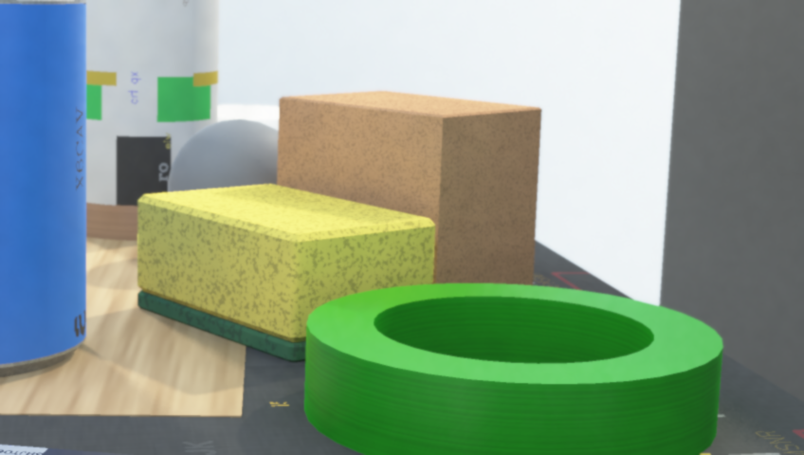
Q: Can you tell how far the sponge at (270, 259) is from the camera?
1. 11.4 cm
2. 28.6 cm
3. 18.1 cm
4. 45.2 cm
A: 4
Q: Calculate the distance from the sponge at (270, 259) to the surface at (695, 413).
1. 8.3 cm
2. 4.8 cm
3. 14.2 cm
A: 3
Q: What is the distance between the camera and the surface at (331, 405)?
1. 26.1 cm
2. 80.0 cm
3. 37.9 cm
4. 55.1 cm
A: 3
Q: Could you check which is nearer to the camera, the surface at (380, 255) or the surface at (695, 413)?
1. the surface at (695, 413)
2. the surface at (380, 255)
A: 1
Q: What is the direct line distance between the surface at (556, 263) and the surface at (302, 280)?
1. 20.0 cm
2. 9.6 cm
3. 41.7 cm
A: 1
